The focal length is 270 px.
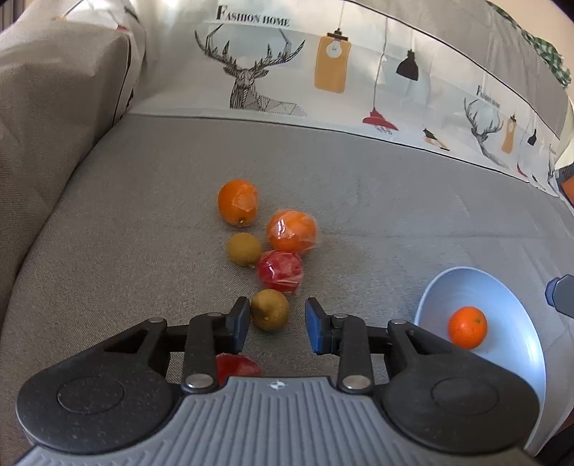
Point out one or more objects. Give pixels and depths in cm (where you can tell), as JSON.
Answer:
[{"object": "pale blue bowl", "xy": [505, 326]}, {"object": "grey sofa seat", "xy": [125, 214], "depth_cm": 20.5}, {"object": "brown kiwi", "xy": [269, 310], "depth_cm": 16.4}, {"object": "larger bare orange", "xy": [238, 202], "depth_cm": 21.0}]

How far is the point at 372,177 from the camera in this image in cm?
32.5

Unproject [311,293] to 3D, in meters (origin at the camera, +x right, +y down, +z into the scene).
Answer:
(0.025, 0.042, 0.202)

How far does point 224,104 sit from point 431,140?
405 mm

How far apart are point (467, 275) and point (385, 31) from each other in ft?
1.515

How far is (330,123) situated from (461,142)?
1.191ft

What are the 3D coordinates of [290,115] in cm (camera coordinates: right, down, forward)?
(1.7, -19.4, 38.9)

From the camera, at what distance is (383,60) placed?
15.99 inches

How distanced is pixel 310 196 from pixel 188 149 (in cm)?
14.9

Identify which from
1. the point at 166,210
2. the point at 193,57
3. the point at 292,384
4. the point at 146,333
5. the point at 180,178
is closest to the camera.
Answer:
the point at 292,384

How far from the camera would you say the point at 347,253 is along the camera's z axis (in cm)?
23.7

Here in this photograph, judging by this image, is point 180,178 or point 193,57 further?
point 193,57

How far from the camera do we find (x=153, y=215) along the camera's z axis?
0.702ft

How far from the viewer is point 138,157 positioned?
255 millimetres

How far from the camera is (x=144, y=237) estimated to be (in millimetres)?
198

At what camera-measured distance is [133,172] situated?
23.9 centimetres

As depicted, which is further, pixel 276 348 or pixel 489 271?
pixel 489 271

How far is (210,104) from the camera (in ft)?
1.202
